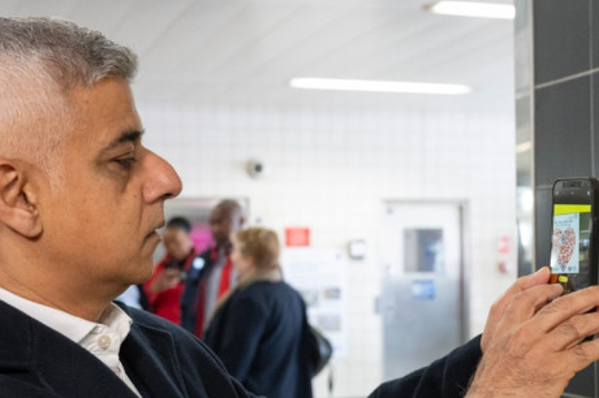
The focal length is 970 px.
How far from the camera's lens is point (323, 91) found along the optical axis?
8388 millimetres

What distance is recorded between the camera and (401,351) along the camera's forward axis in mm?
9679

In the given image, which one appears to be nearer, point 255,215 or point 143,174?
point 143,174

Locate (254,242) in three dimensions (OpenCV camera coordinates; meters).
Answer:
(-0.20, 0.19, 4.28)

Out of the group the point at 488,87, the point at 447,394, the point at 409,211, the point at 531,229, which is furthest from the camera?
the point at 409,211

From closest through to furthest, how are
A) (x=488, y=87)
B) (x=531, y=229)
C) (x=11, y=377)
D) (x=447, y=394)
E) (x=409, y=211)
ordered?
(x=11, y=377), (x=447, y=394), (x=531, y=229), (x=488, y=87), (x=409, y=211)

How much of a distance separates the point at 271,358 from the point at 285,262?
16.4ft

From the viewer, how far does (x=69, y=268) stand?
1.15 m

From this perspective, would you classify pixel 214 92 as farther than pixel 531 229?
Yes

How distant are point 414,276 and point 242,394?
8.38 meters

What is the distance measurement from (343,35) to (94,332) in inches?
206

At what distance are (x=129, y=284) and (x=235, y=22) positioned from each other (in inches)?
192

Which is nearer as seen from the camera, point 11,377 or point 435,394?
point 11,377

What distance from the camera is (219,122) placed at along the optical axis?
9139mm

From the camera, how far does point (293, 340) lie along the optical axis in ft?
14.2

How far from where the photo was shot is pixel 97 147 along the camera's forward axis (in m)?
1.14

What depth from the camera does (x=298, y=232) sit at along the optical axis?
9.30 meters

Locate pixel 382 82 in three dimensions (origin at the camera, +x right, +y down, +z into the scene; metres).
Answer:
(0.68, -0.95, 7.98)

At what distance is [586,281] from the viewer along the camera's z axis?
1.16 metres

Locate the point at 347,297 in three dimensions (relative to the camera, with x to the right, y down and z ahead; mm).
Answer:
(466, 961, 9396)

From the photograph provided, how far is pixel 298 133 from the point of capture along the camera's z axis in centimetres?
937

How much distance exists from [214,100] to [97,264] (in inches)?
309

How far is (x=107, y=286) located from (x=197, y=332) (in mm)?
5474
